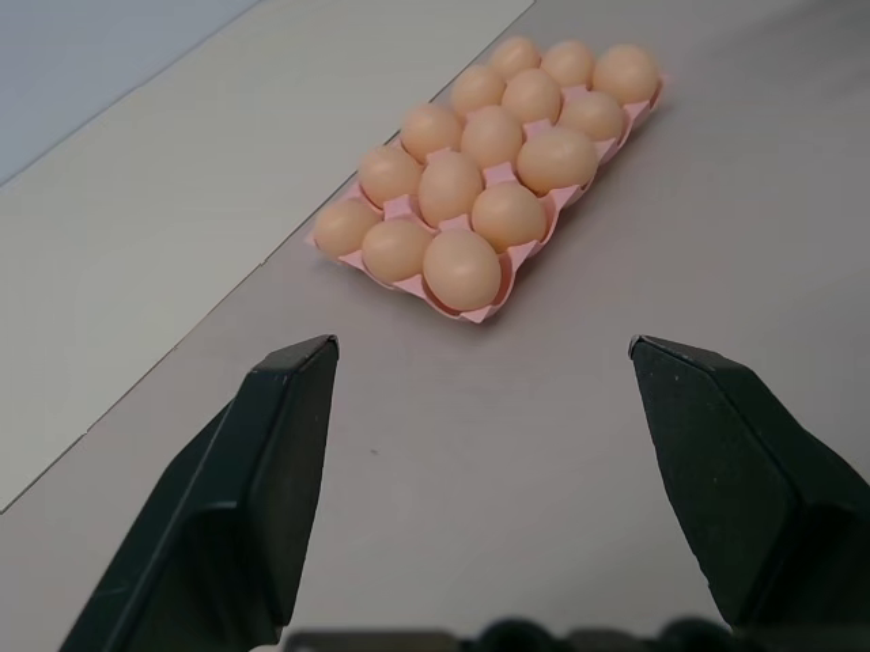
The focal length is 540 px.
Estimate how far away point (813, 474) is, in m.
0.062
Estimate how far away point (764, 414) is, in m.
0.070
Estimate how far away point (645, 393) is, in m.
0.102
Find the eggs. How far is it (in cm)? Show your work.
Location: (464, 269)
Endpoints: (462, 230), (462, 310)
Size in the image = 310 - 230 = 80 px
True size ~ 4.4 cm
Depth = focal length * true size / size in the image = 540 * 4.4 / 80 = 29.7 cm
